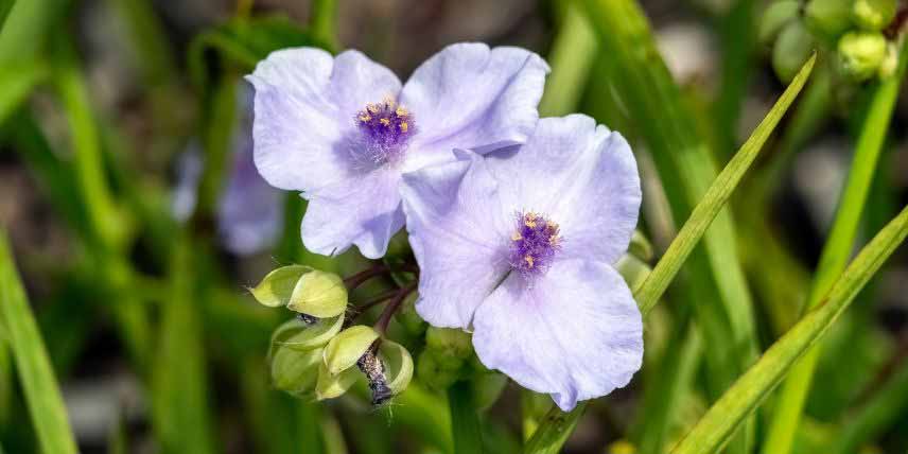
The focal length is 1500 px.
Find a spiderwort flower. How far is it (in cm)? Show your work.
Pixel: (381, 128)
Edge pixels: (258, 167), (544, 75)
Size in the image = √((544 − 258)² + (167 − 75)²) = 300 px
Physical size ≈ 3.8 cm
Depth = focal length × physical size / size in the image = 1500 × 3.8 / 300 = 19.0 cm
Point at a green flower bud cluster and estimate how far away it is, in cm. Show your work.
Pixel: (327, 339)
Edge pixels: (261, 282), (390, 397)
Size in the image = √((390 − 261)² + (397 − 282)²) = 173 px
Physical size ≈ 2.1 cm
Depth = focal length × physical size / size in the image = 1500 × 2.1 / 173 = 18.2 cm
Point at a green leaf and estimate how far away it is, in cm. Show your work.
Pixel: (717, 197)
Edge pixels: (641, 310), (815, 55)
Size in the image = √((815 − 641)² + (310 − 55)²) = 309 px
Physical size ≈ 3.7 cm
Depth = focal length × physical size / size in the image = 1500 × 3.7 / 309 = 18.0 cm
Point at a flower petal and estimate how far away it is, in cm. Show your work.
Pixel: (454, 237)
Edge pixels: (456, 326), (458, 152)
Size in the image = √((458 − 456)² + (326 − 152)²) = 174 px
Physical size ≈ 2.0 cm
Depth = focal length × physical size / size in the image = 1500 × 2.0 / 174 = 17.2 cm
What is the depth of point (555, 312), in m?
0.179
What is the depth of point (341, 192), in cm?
18.8
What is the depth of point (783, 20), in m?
0.221
